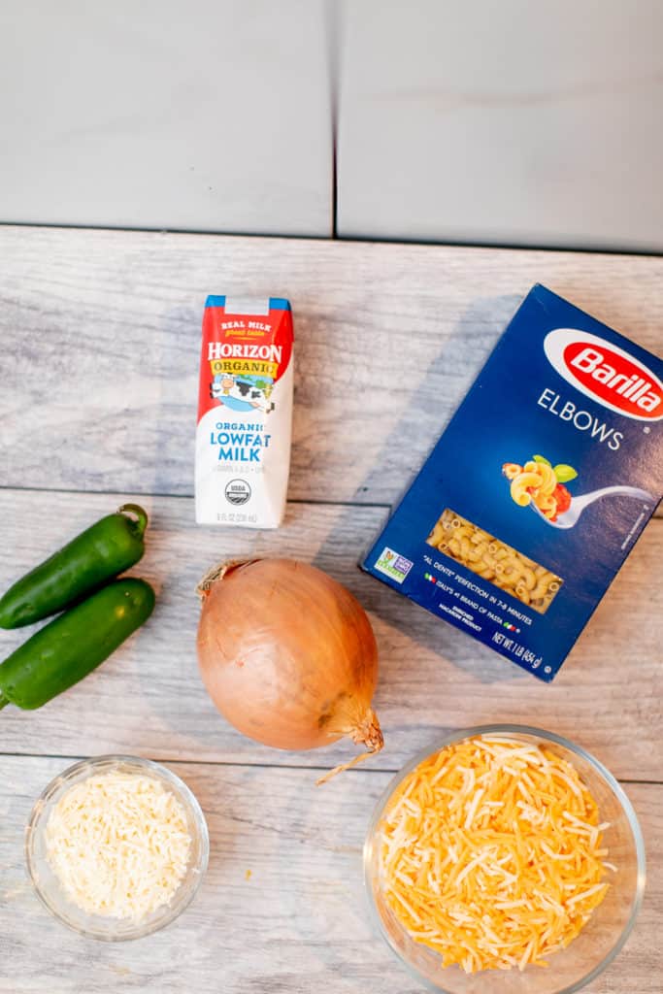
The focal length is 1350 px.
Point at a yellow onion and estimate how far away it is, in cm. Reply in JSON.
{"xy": [287, 654], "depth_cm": 67.9}
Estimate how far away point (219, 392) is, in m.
0.703
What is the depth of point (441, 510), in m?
0.686
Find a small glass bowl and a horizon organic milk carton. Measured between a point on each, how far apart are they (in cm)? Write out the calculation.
Small glass bowl: pixel (50, 880), depth ≈ 73.0 cm
Horizon organic milk carton: pixel (244, 413), depth ≈ 70.3 cm
Difference across the image ≈ 27.4 cm
Depth difference = 73.0 − 70.3 = 2.7 cm
Total distance = √(difference across the image² + depth difference²) = √(27.4² + 2.7²) = 27.5 cm
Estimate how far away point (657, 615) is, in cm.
74.8
